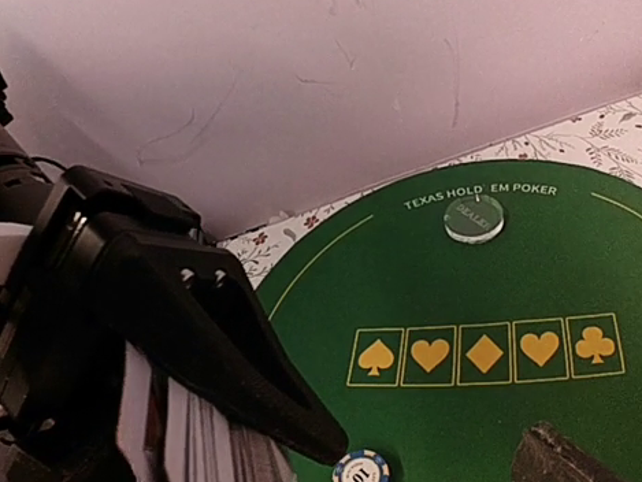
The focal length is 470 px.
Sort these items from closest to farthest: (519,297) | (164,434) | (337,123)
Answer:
(164,434), (519,297), (337,123)

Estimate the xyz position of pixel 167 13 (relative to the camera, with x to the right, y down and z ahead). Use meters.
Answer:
(-0.164, -0.242, 0.440)

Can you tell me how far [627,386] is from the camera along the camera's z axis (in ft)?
0.933

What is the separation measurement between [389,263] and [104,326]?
0.353 metres

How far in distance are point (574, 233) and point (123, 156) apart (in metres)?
0.519

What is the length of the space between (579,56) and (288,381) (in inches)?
23.57

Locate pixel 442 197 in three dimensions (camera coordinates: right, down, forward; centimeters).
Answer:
(13.1, -4.6, 48.9)

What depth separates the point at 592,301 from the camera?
0.344 metres

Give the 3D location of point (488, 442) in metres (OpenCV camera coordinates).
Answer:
(0.120, 0.146, 0.301)

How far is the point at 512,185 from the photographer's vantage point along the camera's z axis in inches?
18.31

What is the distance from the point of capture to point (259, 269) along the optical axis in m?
0.509

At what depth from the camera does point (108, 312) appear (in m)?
0.104

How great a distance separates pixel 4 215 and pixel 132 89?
417mm

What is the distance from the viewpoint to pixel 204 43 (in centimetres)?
46.9

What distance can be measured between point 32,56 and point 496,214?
54.2 centimetres

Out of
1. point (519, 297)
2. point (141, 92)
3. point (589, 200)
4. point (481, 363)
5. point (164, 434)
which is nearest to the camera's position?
point (164, 434)

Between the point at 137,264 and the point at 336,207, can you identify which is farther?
the point at 336,207

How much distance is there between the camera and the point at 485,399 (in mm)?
325

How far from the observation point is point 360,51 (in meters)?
0.497

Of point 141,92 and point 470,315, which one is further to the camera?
point 141,92

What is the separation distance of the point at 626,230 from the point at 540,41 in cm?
27.3

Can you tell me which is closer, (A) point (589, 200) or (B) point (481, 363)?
(B) point (481, 363)

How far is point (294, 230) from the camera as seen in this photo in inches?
20.98
